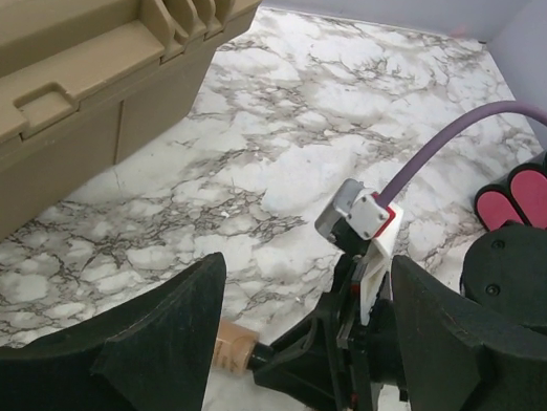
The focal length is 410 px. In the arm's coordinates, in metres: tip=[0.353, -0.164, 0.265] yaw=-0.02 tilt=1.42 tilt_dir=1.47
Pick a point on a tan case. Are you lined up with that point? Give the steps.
Tan case: at (103, 41)
Spot straight below the gripper: (180, 368)
Offset right in the picture ≈ -0.099 m
Offset up in the picture ≈ 0.131 m
Picture right, in the arm's axes = (cos(yaw), sin(yaw)) = (cos(-0.02), sin(-0.02)) = (1.000, -0.020)
Picture up, in the arm's axes = (-sin(yaw), cos(yaw)) = (0.020, 1.000)
Move = offset right · picture right + offset up · picture up = -0.099 · (1.000, -0.020) + 0.131 · (0.020, 1.000) = (-0.096, 0.133) m
Target = tip + move = (0.353, -0.164) + (-0.096, 0.133) = (0.257, -0.031) m
Length of the move = √((-0.096)² + 0.133²) = 0.164 m
Lined up (within 0.02 m)? 0.164 ≥ 0.02, so no
